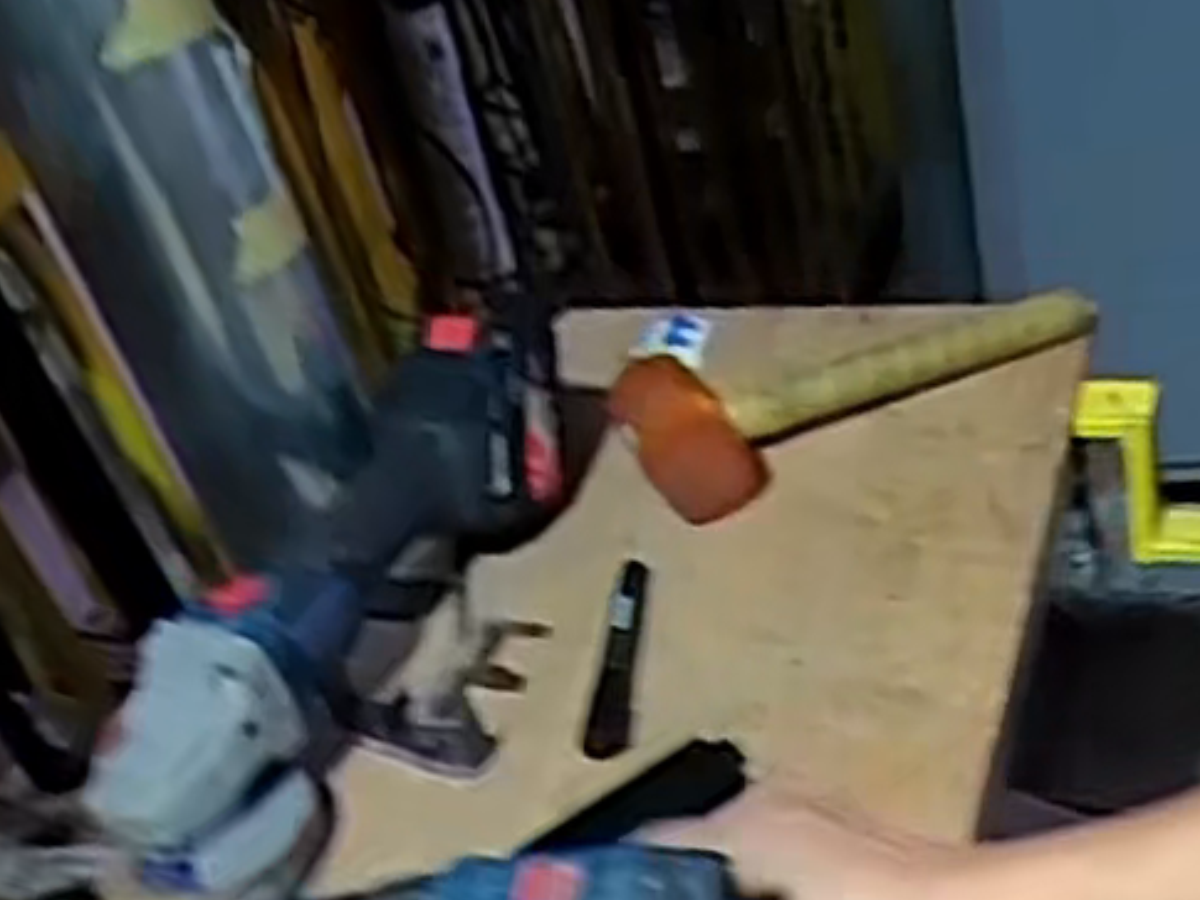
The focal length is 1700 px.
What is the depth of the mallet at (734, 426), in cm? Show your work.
Edge pixels: (664, 501), (1080, 294)
Physical span ~ 27.4 cm
Span in the image = sqrt((1080 - 664)**2 + (501 - 294)**2) = 465 px
Distance from the camera = focal length * physical span / span in the image = 1700 * 27.4 / 465 = 100.2 cm
